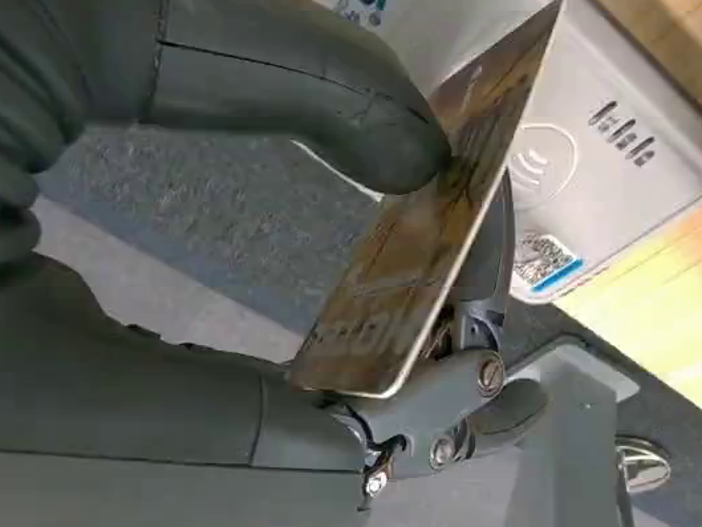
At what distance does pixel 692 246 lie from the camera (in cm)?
21.0

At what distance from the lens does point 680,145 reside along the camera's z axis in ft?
0.492

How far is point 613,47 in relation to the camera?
0.461 feet

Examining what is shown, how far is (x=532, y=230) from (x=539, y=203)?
0.011 m

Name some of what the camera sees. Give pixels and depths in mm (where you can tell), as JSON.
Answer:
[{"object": "card", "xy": [430, 219]}, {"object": "sensor", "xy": [583, 124], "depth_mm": 153}]

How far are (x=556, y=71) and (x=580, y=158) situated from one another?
0.091 ft

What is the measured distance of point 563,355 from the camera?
1332 mm

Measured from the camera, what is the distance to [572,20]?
0.457 ft

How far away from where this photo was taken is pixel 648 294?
0.754 ft

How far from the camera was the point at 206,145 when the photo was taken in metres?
1.167

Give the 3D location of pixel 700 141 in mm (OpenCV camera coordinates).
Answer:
(98, -34, 149)

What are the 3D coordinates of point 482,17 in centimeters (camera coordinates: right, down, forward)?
(3.5, -6.6, 15.0)

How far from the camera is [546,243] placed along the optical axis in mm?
184
